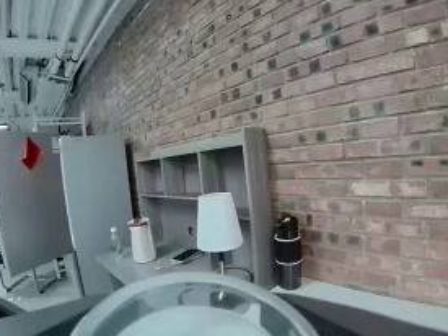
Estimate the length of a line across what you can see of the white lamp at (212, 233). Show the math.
Physical size ~ 13.8 cm
Edges: (197, 233), (240, 233)
Size in the image = 240 - 197 = 43 px
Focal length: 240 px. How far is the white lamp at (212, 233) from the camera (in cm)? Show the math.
Depth = focal length * physical size / size in the image = 240 * 13.8 / 43 = 77.0 cm
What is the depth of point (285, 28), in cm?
79.0
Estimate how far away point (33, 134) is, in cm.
137.1
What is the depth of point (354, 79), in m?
0.641
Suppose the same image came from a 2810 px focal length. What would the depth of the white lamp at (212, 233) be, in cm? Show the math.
Depth = focal length * physical size / size in the image = 2810 * 13.8 / 43 = 901.8 cm
